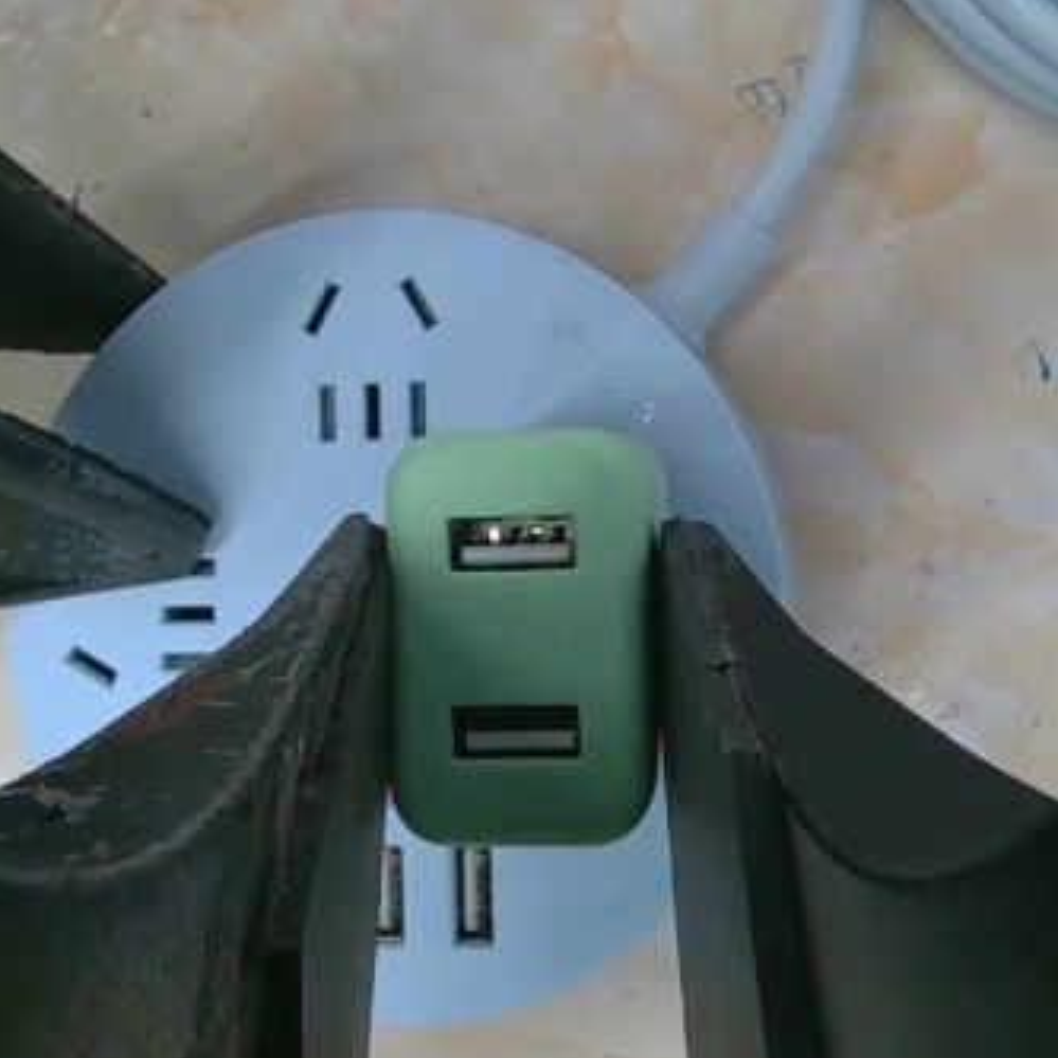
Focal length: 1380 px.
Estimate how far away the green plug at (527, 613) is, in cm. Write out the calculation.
Real size ~ 3.9 cm
Edge pixels: (527, 433), (527, 843)
Size in pixels = 843 - 433 = 410 px
Depth = focal length * real size / size in pixels = 1380 * 3.9 / 410 = 13.1 cm
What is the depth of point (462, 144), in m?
0.21
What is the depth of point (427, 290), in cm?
18.4
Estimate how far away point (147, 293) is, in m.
0.19
